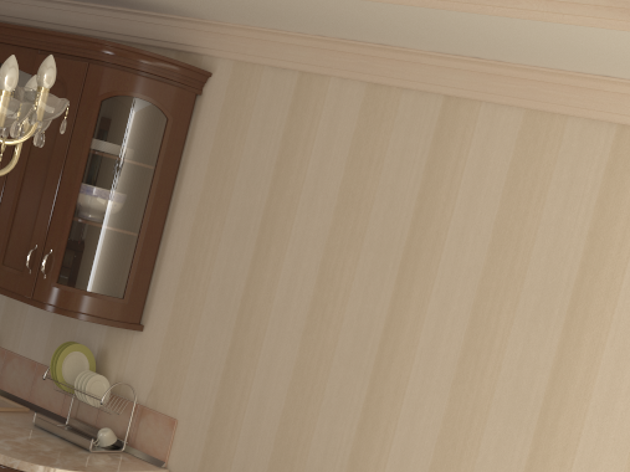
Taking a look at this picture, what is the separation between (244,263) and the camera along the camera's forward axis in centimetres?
406

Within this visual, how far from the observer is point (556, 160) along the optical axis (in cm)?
338

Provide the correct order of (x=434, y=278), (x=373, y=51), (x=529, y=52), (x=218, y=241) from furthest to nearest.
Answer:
(x=218, y=241) → (x=373, y=51) → (x=434, y=278) → (x=529, y=52)

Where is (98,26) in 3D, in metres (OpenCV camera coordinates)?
(-0.88, -0.85, 4.67)

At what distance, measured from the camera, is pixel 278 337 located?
391cm

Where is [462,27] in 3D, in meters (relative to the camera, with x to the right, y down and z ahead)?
(0.42, -0.59, 3.18)

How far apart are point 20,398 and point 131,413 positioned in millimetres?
632

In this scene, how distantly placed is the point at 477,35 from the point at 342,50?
783 mm

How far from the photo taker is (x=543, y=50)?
3.17 m

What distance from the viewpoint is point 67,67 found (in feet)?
14.1

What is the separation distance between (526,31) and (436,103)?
699 millimetres

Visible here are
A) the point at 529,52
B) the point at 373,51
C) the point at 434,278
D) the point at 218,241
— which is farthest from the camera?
the point at 218,241

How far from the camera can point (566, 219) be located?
10.9ft

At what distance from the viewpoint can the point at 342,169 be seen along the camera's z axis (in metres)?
3.86

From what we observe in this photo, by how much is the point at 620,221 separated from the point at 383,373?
0.94 metres

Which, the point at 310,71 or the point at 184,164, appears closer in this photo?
the point at 310,71

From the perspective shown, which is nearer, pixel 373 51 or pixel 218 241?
pixel 373 51

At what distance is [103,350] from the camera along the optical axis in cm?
441

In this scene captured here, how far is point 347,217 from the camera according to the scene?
3814mm

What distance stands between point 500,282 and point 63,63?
6.33 ft

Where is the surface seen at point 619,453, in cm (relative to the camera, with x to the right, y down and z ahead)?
(88, 63, 311)

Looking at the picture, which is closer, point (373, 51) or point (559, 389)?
point (559, 389)

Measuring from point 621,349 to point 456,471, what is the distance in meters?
0.66
